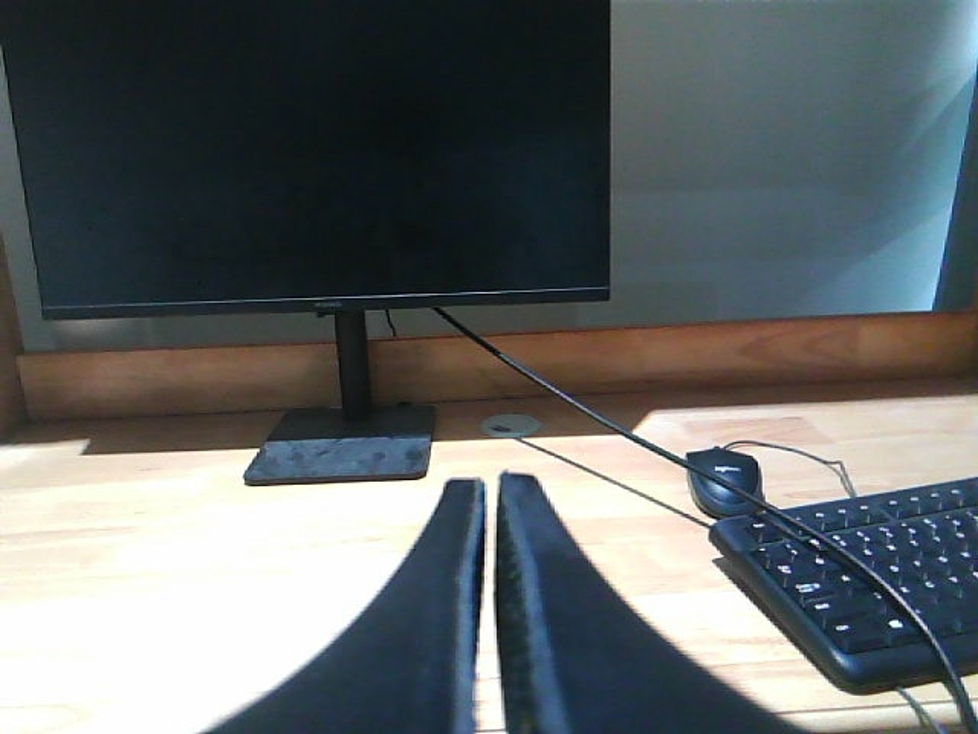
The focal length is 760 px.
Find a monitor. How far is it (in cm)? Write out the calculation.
Pixel: (307, 153)
Opposite edges: (31, 242), (608, 242)
Apparent size = 608 − 31 = 577 px
Actual size ≈ 52.3 cm
Depth = focal length × actual size / apparent size = 760 × 52.3 / 577 = 68.9 cm
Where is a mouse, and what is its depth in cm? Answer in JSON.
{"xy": [731, 474], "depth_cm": 63.1}
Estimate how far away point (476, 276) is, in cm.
70.3
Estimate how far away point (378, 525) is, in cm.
63.1
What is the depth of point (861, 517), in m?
0.56
